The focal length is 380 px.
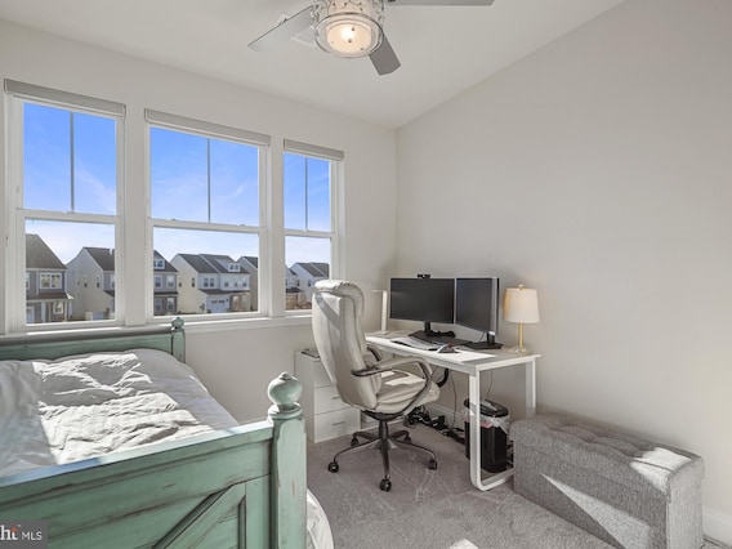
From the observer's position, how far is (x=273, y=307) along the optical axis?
313 cm

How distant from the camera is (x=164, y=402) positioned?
1665 mm

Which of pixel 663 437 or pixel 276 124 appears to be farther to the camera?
pixel 276 124

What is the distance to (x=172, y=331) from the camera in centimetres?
258

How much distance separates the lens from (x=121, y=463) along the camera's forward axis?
715mm

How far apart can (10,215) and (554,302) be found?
3.39m

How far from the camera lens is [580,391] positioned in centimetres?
225

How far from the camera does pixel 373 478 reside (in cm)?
230

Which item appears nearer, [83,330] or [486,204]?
[83,330]

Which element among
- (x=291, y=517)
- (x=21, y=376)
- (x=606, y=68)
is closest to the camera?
(x=291, y=517)

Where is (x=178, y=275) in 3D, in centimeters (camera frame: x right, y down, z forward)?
(-140, 0, 284)

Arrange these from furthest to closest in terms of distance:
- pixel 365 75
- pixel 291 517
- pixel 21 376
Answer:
pixel 365 75 > pixel 21 376 > pixel 291 517

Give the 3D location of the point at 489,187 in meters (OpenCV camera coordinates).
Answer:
(0.94, -0.66, 2.85)

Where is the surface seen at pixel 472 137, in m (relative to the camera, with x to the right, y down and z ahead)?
(0.85, -1.09, 2.99)

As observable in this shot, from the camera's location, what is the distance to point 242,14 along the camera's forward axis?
2153 mm

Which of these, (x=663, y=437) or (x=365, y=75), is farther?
(x=365, y=75)

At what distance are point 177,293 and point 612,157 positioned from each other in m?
3.00

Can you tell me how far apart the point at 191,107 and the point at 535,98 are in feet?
7.99

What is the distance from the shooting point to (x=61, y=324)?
2.43 meters

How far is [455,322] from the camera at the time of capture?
2.85 metres

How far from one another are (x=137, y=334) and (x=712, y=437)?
322cm

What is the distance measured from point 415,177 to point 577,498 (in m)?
2.73

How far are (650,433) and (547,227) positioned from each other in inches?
50.3
